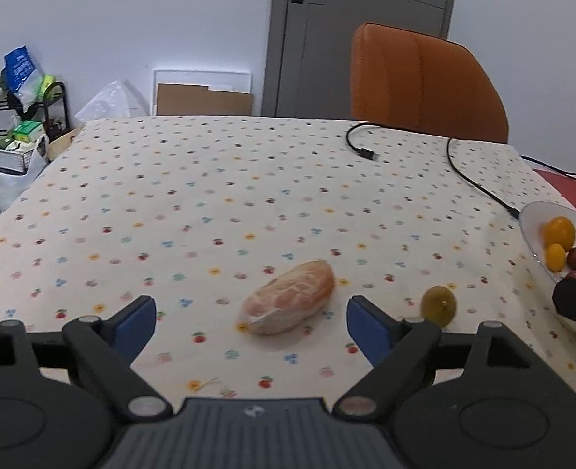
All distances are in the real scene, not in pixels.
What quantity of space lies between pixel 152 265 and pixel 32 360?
0.573ft

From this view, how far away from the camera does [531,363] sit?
0.238ft

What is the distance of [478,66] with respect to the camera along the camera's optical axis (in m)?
0.685

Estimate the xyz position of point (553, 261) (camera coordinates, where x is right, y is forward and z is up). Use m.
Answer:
(0.255, 0.275, -0.029)

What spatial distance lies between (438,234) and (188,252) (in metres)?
0.218

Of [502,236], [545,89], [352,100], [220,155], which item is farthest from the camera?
[545,89]

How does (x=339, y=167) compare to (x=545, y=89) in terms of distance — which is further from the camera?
(x=545, y=89)

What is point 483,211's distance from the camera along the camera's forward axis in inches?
14.12

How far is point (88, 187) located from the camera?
0.300 m

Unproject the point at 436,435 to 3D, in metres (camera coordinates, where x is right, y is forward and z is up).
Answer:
(0.027, 0.052, -0.035)

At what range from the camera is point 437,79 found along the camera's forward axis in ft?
2.210

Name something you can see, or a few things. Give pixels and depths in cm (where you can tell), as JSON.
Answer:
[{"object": "black cable", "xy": [470, 178]}, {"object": "plate", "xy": [534, 227], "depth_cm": 30.1}, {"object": "small olive-green fruit", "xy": [439, 305], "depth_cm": 21.5}, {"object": "orange chair", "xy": [422, 82], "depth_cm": 66.8}]

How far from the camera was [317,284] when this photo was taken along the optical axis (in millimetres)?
216

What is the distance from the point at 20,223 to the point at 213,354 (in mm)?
205

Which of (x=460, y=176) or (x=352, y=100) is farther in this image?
(x=352, y=100)

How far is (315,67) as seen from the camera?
61.10 inches

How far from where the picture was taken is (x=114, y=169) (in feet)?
1.087

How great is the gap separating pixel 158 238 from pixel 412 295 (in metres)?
0.192
